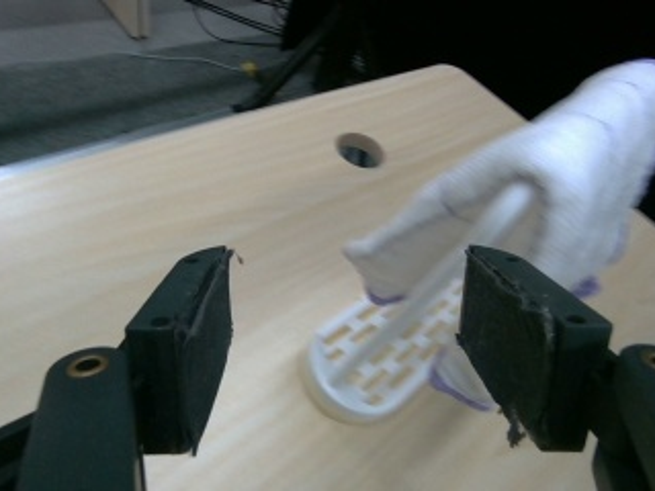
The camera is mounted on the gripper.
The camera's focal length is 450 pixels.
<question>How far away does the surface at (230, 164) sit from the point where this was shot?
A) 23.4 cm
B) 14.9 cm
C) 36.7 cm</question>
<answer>C</answer>
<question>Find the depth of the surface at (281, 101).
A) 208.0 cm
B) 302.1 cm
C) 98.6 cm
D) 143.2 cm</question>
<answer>D</answer>
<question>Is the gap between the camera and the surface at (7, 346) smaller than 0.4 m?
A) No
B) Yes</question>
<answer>B</answer>
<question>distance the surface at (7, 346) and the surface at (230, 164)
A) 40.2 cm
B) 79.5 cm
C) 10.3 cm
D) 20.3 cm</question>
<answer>D</answer>
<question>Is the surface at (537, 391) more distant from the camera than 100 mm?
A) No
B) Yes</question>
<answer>A</answer>
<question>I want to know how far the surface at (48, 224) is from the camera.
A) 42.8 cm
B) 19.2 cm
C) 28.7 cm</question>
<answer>C</answer>
